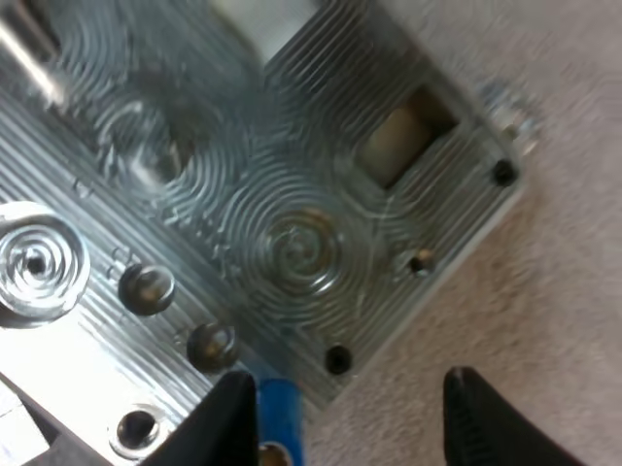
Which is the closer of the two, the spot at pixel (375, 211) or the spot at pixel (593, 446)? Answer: the spot at pixel (375, 211)
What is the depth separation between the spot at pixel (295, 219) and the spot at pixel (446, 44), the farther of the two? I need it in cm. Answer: 7.3 centimeters
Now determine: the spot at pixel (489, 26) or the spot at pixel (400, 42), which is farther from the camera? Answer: the spot at pixel (489, 26)
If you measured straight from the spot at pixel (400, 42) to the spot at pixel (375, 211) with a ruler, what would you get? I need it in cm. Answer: 6.3 centimeters
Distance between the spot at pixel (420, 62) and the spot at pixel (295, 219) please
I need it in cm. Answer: 7.5 centimeters
